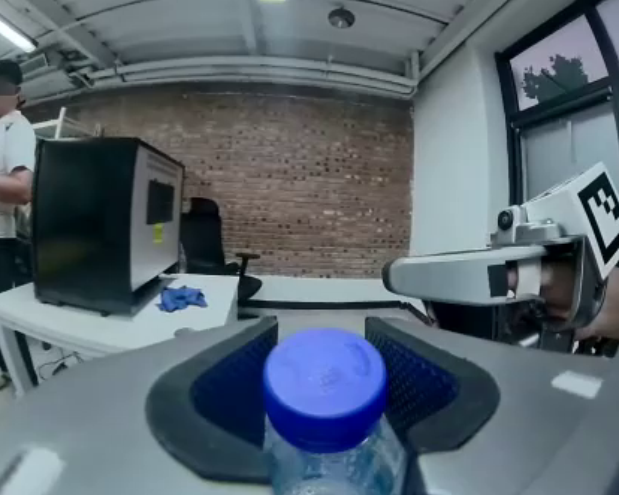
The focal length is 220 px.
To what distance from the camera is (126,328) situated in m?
0.49

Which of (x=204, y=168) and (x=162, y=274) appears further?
(x=204, y=168)

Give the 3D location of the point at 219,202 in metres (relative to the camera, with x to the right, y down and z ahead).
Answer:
(-0.986, -0.467, 2.321)

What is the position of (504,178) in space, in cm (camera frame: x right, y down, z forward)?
(154.2, -48.8, 137.0)

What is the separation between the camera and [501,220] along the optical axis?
0.525ft

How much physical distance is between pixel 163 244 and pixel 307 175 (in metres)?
1.86

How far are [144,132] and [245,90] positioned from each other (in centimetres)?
131.0

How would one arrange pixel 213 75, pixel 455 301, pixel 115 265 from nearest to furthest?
pixel 455 301 → pixel 115 265 → pixel 213 75

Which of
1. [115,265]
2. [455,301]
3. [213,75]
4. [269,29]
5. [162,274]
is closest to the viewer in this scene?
[455,301]

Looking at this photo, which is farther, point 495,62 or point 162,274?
point 495,62

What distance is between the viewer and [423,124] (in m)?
2.13

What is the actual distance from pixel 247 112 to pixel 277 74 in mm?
548

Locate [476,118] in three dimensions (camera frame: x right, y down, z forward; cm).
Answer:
(137.6, -100.8, 138.1)

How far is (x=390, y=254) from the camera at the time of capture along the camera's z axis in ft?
8.44

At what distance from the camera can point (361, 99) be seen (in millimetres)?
2258

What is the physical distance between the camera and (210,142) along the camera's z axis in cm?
219.8

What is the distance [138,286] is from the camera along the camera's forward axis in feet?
1.85

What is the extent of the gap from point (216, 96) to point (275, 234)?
5.700 ft

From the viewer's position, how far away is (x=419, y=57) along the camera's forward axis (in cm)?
178.0

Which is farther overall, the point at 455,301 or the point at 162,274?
the point at 162,274

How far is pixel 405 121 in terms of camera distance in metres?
2.34

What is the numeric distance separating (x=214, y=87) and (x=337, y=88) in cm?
145.3

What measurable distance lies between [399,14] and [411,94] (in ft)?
3.10
